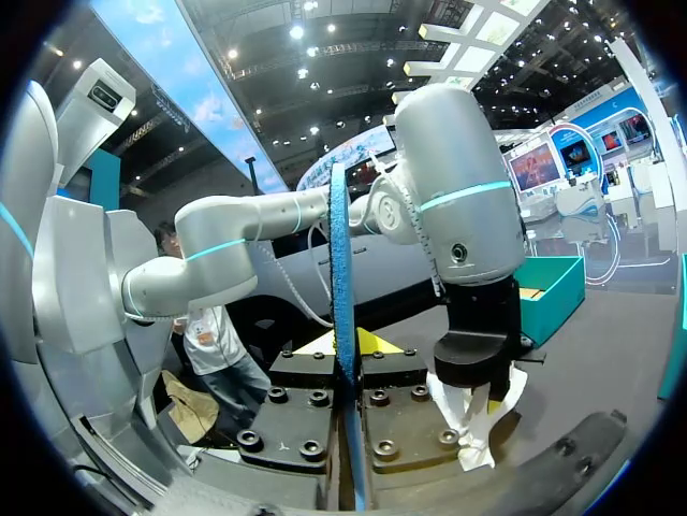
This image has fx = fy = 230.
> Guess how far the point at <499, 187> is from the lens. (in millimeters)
154
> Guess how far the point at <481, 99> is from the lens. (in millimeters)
5517
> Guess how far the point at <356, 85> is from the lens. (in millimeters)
4755
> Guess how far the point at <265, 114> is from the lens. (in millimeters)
4830
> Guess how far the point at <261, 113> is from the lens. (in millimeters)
4746
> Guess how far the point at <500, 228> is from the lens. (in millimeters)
155
